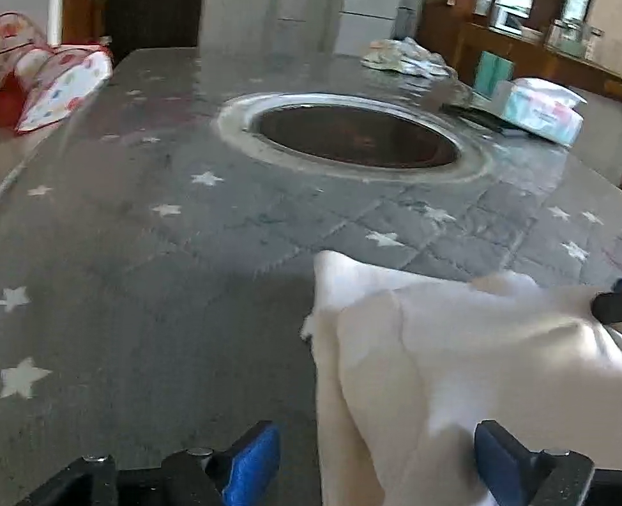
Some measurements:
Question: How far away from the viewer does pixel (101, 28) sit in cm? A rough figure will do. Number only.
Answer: 346

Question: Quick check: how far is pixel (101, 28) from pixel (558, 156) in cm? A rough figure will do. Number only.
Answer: 403

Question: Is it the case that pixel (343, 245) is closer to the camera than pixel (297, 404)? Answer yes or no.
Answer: no

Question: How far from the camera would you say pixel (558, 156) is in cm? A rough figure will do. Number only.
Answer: 58

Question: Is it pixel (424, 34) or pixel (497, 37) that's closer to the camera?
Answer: pixel (497, 37)

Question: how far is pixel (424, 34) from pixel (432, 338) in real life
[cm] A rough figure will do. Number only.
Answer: 444

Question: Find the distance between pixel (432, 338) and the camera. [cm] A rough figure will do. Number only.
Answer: 19

